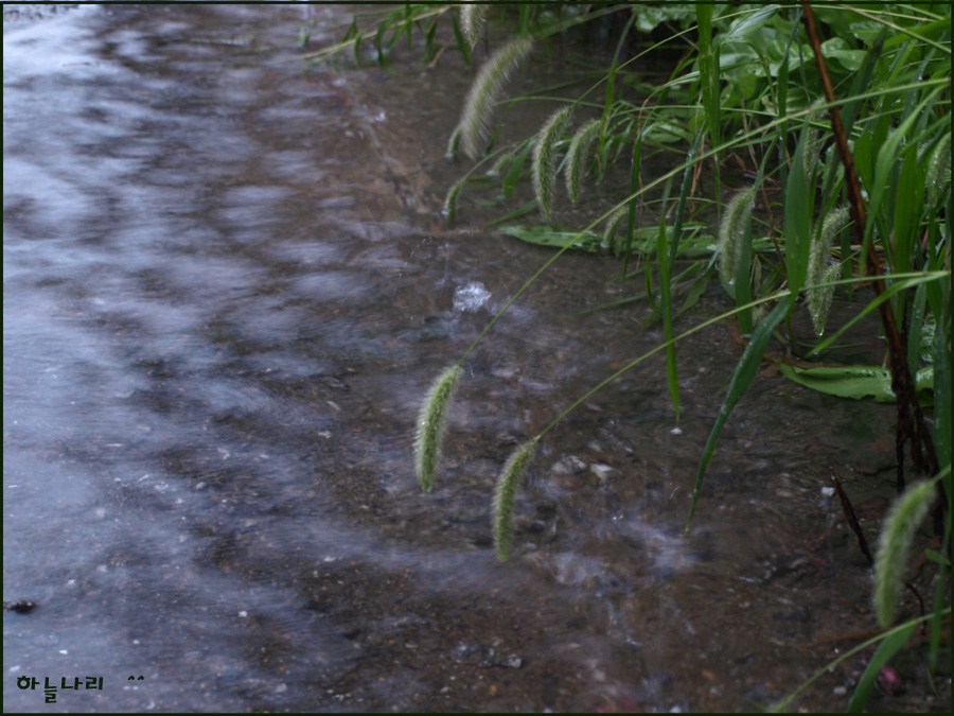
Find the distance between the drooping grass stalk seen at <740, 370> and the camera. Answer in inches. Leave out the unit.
22.5
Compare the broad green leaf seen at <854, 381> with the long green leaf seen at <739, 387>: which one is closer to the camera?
long green leaf
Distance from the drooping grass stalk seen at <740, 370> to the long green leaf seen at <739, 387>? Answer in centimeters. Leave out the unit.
0.8
